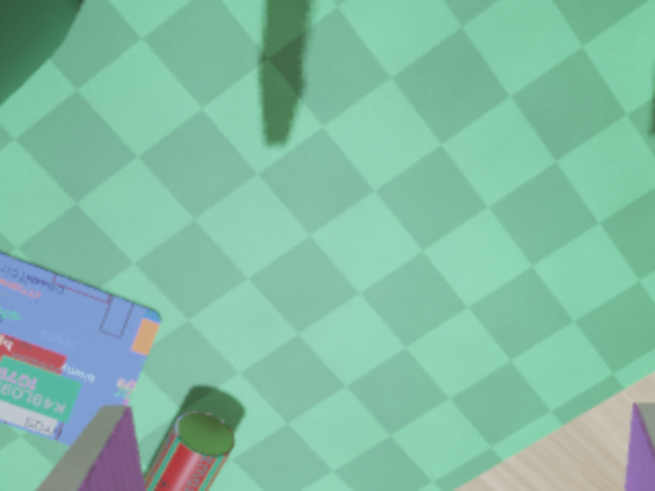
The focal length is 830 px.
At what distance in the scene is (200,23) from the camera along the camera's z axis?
8.28 inches

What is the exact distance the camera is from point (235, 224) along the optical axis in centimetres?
23.2

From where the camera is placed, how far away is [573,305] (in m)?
0.233

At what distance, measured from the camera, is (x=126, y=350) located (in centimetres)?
25.1

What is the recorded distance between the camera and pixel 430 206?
225 mm

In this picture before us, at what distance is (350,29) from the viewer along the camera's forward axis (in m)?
0.207

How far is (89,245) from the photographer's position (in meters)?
0.239

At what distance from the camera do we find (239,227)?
0.232 m
